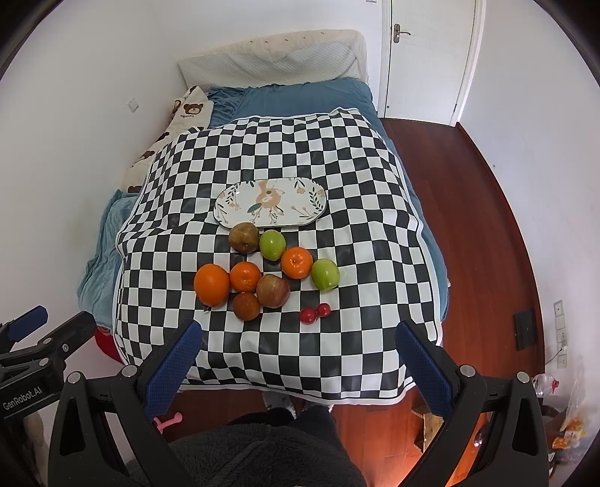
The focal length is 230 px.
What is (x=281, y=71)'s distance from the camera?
1.425 m

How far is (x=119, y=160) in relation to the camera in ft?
3.275

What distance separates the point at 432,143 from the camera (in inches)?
64.88

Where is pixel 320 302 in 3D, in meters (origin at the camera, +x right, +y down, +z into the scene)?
(0.041, 0.091, 0.430)

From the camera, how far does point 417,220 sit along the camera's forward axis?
0.502 m

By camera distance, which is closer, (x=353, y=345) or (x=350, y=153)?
(x=353, y=345)

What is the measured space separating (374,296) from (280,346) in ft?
0.646

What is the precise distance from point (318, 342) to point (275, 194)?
14.45 inches

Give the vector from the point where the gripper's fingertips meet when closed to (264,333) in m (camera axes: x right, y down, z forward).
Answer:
(-0.063, 0.113, 0.283)

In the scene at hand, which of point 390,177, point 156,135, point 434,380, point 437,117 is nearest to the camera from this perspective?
point 434,380

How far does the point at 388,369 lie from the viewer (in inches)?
14.09

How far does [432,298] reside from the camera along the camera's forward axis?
0.426 meters

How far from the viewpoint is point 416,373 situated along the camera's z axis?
0.287 feet

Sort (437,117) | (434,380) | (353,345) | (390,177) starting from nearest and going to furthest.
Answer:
(434,380)
(353,345)
(390,177)
(437,117)

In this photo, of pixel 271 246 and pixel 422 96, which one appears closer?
pixel 271 246

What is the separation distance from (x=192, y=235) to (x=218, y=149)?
0.278m

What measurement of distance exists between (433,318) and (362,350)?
0.169 metres

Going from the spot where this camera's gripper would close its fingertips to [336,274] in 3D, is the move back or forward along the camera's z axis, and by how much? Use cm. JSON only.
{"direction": "forward", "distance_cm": 29.5}

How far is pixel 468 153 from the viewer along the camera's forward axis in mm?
1579

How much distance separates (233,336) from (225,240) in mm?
207

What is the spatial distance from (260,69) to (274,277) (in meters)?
1.837

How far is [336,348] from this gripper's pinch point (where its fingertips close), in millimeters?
296

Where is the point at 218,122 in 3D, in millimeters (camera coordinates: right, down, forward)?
(-549, -911, 1350)

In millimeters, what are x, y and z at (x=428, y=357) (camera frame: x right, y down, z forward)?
(56, 44, 80)

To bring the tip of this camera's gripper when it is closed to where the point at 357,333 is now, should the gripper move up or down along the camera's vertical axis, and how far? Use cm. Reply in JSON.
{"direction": "down", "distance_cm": 10.5}

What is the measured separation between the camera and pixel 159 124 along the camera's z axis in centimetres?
130.3

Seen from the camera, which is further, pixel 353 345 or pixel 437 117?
pixel 437 117
